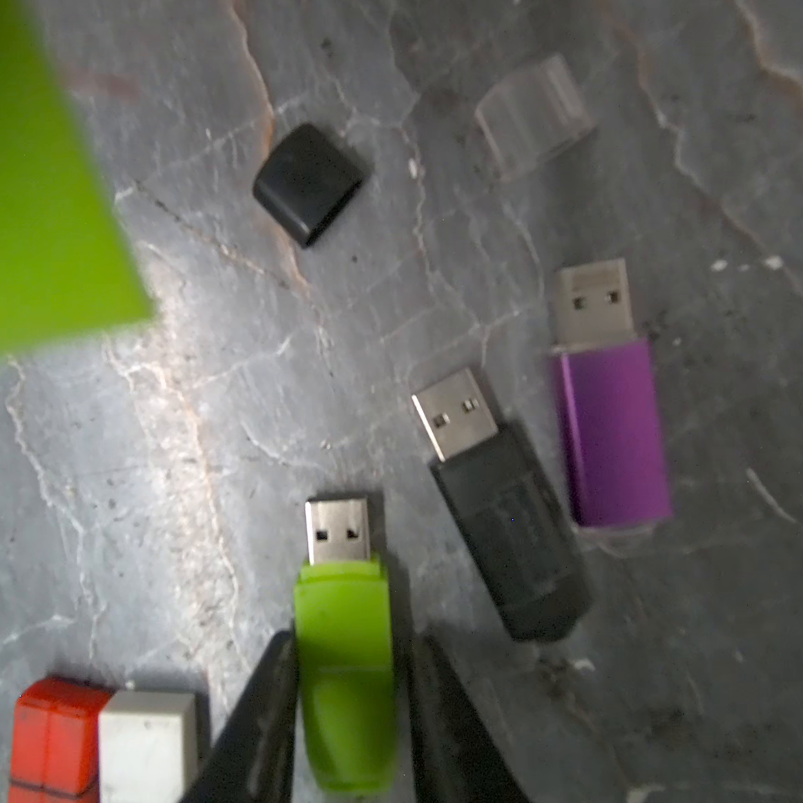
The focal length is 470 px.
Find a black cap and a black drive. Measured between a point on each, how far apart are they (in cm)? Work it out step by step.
Black cap: pixel (311, 181), depth ≈ 8.5 cm
Black drive: pixel (500, 520), depth ≈ 8.6 cm
Difference in the image plane ≈ 6.8 cm
Depth difference = 8.6 - 8.5 = 0.1 cm
Straight-line distance = √(difference in the image plane² + depth difference²) = √(6.8² + 0.1²) = 6.8 cm
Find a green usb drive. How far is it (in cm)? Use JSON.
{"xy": [344, 657], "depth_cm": 8.9}
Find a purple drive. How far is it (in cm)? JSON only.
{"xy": [612, 425], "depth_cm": 8.4}
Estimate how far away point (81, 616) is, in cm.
10.1
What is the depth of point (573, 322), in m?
0.09
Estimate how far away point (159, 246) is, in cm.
9.4
